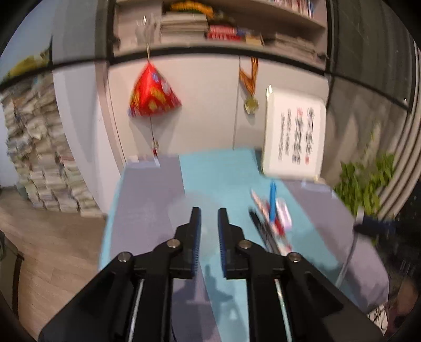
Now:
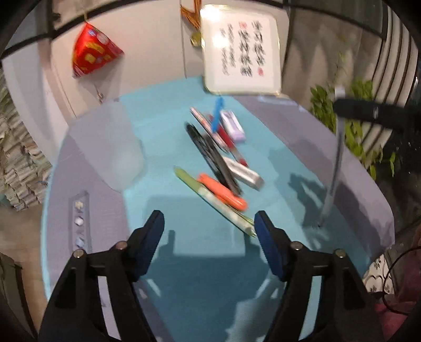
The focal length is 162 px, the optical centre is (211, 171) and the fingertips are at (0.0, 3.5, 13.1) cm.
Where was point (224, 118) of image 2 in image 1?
[278, 208]
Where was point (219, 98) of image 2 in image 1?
[272, 183]
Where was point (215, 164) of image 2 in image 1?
[271, 248]
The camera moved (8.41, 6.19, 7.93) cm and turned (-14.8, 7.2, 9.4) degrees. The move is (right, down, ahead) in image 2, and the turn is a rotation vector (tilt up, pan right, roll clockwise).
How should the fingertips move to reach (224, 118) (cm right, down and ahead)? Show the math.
In image 1: (278, 208)
Lens distortion: too large to triangulate
Depth ≈ 25.8 cm
Right of the camera ≈ 2.2 cm
Down from the camera ≈ -8.8 cm
Offset = (right, down, depth) - fingertips = (2.2, -8.8, 25.8) - (0.0, 3.5, 13.1) = (2.2, -12.3, 12.7) cm
Would the fingertips close on that exact spot? no
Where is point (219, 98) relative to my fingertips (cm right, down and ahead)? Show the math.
In image 1: (272, 183)
Lens distortion: too large to triangulate
Depth ≈ 31.3 cm
Right of the camera ≈ 1.6 cm
Down from the camera ≈ -15.4 cm
Offset = (right, down, depth) - fingertips = (1.6, -15.4, 31.3) - (0.0, 3.5, 13.1) = (1.6, -18.9, 18.2) cm
Would the fingertips close on that exact spot? no
